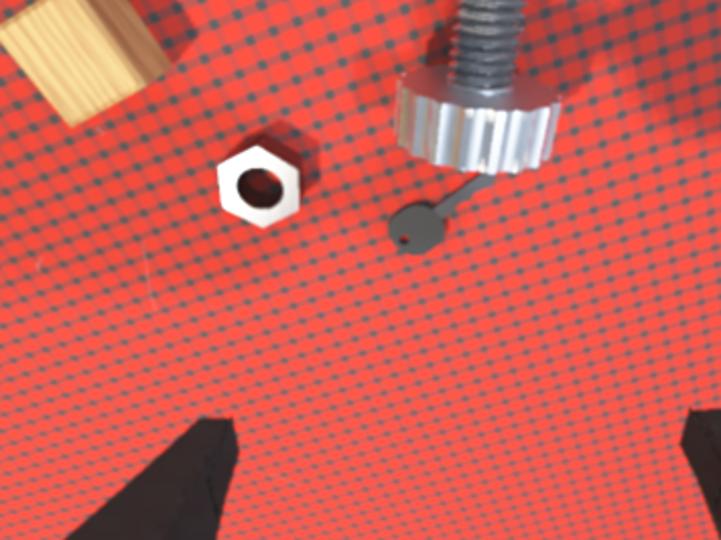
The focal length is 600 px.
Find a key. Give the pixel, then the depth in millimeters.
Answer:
(429, 218), 218 millimeters

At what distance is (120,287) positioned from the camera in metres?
0.25

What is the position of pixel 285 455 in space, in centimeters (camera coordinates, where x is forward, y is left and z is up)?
(29.6, 3.5, -8.9)

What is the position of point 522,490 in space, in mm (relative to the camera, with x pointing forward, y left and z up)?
(301, -83, -111)

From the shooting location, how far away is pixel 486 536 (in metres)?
0.32

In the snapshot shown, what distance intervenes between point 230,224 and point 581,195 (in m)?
0.13

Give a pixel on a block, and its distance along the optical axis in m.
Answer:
(84, 47), 0.171 m

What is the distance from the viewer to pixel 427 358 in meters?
0.26

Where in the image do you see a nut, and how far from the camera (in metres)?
[248, 195], 0.213 metres

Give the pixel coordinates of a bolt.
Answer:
(480,88)

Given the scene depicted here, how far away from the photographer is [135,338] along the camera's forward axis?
26.1 centimetres

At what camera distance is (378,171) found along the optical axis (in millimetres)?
213

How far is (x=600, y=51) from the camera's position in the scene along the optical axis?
7.26 inches

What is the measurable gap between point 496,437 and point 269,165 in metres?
0.17

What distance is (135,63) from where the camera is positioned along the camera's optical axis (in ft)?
0.58

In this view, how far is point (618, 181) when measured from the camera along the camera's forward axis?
20.8 cm
